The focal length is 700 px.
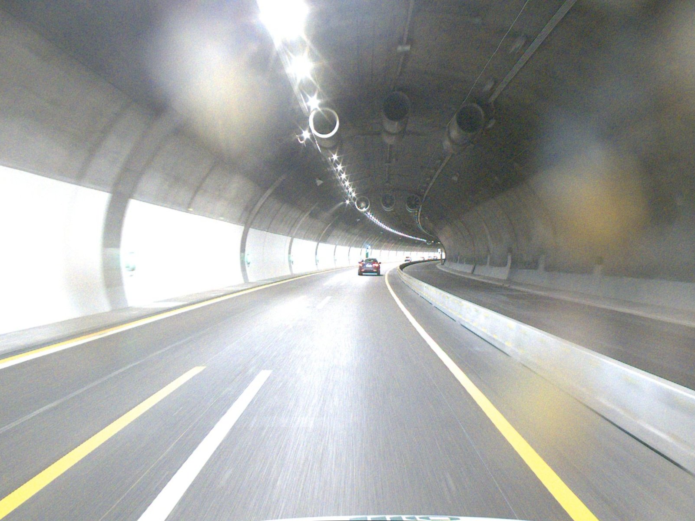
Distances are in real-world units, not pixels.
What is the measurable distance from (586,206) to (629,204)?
4.67 meters

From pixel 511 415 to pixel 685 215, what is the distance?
17.1 m

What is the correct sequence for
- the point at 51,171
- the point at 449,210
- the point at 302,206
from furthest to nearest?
the point at 449,210 > the point at 302,206 > the point at 51,171

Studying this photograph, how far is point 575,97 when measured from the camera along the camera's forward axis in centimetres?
2270

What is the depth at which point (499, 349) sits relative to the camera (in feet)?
38.5

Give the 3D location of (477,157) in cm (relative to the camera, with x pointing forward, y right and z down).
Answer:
(3970, 739, -557)

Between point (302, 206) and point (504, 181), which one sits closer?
point (504, 181)

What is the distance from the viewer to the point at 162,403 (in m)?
7.29

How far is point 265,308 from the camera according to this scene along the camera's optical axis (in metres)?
20.5

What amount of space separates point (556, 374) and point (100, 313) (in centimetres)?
1268

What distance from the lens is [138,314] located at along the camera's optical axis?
670 inches

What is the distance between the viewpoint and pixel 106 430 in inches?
241

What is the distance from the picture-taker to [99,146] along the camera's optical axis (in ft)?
55.0

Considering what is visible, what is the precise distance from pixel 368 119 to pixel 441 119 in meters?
3.62

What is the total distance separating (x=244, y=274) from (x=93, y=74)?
25.7 meters

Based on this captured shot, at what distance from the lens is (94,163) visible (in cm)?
1702

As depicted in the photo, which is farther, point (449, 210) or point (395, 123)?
point (449, 210)

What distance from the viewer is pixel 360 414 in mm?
6804

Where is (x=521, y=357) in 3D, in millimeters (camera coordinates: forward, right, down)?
(10545, 2629, 1406)

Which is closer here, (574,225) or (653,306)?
(653,306)

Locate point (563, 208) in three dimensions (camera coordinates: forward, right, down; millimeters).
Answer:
(33281, 10335, -2377)

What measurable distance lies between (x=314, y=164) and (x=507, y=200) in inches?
482

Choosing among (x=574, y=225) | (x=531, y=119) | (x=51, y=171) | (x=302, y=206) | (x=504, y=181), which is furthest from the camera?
(x=302, y=206)
